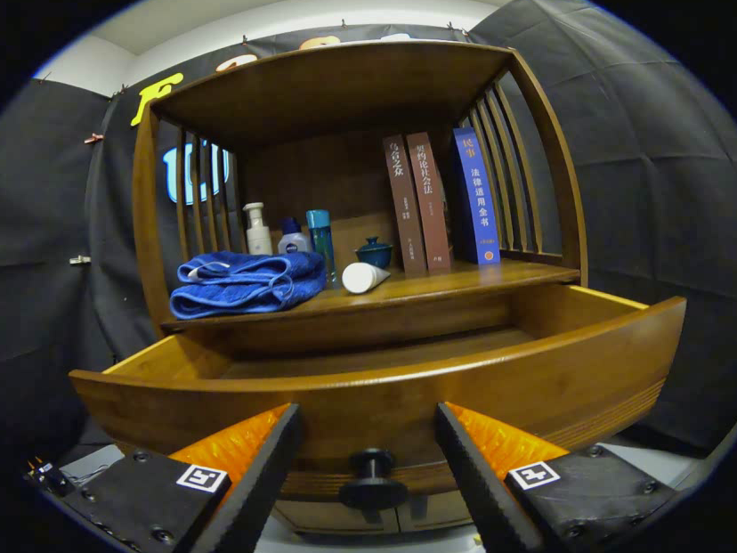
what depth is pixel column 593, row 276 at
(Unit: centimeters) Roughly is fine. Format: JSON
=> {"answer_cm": 70}
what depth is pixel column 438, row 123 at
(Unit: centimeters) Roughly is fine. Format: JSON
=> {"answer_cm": 58}
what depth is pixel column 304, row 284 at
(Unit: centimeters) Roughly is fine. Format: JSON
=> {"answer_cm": 36}
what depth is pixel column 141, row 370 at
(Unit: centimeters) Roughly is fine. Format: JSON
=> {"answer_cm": 22}
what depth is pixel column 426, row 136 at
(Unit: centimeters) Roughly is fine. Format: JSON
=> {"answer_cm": 43}
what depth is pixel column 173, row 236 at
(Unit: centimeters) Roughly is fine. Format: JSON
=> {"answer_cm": 92}
